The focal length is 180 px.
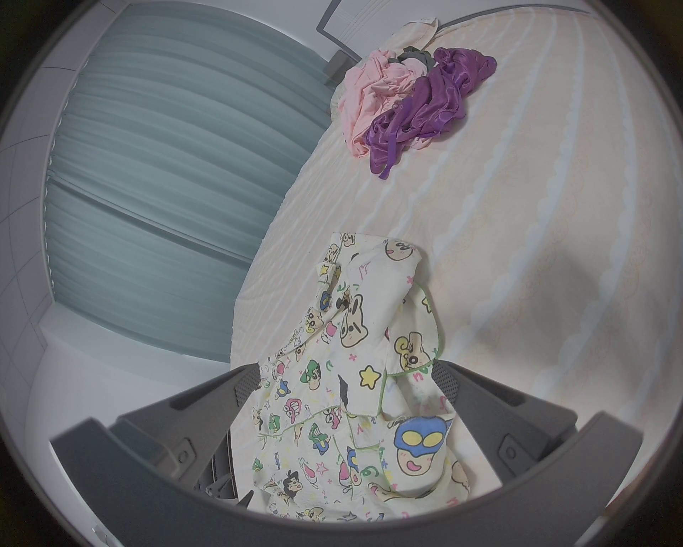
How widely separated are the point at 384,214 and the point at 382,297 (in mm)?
163

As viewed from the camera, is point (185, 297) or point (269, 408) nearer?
point (269, 408)

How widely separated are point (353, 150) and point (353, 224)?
0.230 metres

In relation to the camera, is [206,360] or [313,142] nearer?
[313,142]

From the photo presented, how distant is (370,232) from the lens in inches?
11.50

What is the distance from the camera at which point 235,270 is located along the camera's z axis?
150.2 centimetres

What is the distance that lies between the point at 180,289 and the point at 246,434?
1550 millimetres

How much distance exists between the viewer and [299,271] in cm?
47.1

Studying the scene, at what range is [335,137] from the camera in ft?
2.197

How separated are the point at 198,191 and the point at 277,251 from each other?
100.2cm

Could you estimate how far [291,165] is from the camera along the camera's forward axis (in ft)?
4.043

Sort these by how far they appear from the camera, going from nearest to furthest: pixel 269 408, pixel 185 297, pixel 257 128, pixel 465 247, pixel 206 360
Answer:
pixel 465 247
pixel 269 408
pixel 257 128
pixel 185 297
pixel 206 360

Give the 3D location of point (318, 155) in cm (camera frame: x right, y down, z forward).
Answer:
(-10.9, -57.0, 79.3)

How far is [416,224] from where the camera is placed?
0.221 metres

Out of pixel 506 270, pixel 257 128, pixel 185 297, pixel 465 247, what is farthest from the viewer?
pixel 185 297

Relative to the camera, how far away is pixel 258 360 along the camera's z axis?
525 mm

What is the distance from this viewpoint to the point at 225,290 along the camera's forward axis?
1.560 meters

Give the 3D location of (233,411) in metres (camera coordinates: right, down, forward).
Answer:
(-0.048, 0.062, 0.063)

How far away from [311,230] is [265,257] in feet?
1.627

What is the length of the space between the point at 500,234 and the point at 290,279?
473 mm

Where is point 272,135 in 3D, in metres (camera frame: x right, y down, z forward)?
(-0.487, -0.984, 1.071)

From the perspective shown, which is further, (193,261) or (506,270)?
(193,261)

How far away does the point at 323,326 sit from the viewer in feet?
0.939
